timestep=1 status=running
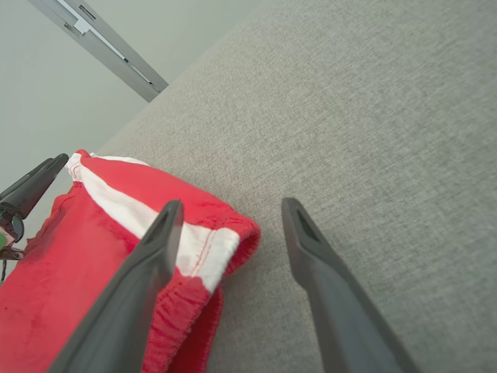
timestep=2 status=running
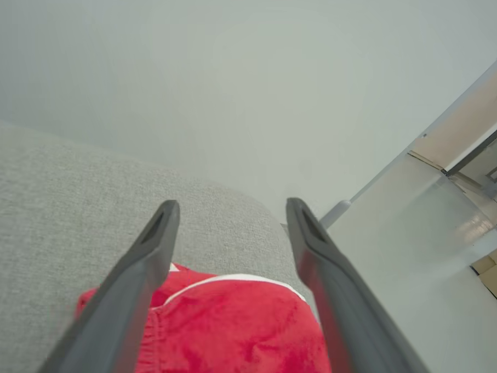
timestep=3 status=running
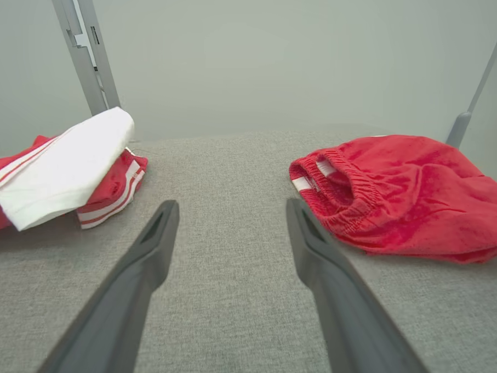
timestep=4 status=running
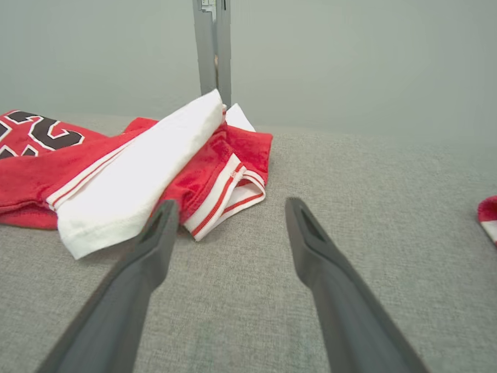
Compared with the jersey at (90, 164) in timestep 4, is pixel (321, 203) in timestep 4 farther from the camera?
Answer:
Yes.
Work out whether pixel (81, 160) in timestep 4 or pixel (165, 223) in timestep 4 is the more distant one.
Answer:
pixel (81, 160) in timestep 4
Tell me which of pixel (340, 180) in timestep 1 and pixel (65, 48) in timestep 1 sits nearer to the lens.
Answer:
pixel (340, 180) in timestep 1
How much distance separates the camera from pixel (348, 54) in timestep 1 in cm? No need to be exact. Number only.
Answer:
17
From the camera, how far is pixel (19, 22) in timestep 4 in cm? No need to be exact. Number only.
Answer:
59
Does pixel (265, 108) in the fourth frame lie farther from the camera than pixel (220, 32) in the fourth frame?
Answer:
Yes.
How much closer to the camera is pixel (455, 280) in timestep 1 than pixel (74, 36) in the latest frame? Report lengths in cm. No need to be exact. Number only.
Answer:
51
